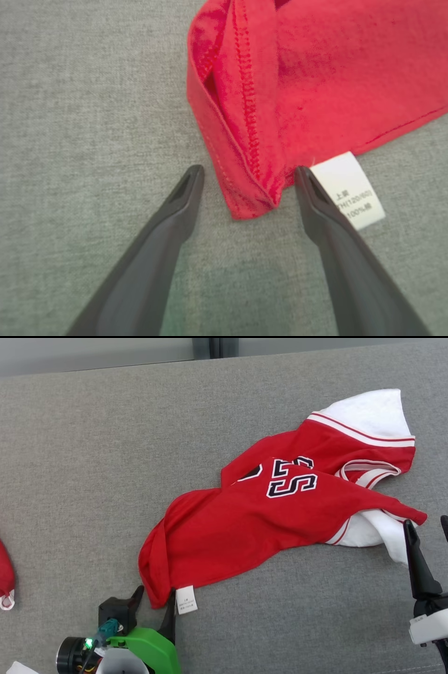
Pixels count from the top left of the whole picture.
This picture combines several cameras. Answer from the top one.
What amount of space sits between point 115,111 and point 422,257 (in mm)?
154

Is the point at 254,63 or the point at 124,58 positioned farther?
the point at 124,58

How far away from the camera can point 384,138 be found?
0.11 m

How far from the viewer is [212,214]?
9.6 centimetres

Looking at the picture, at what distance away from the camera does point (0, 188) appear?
0.09 meters

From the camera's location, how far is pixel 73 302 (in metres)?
0.09

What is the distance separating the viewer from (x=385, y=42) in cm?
10.6

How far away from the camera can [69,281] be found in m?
0.09

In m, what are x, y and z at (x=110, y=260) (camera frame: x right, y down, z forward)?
(-0.042, 0.035, 0.089)

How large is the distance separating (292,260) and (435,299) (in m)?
0.07

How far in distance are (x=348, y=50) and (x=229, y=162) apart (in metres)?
0.08

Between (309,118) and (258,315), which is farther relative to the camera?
(309,118)

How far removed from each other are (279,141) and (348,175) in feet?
0.12

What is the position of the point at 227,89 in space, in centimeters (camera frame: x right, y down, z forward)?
(0.2, -3.2, 9.1)

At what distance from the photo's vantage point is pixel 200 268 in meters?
0.09

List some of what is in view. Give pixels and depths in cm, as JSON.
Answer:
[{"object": "white care label", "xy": [349, 189], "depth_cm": 9.6}]

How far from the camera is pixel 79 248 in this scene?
0.09 m
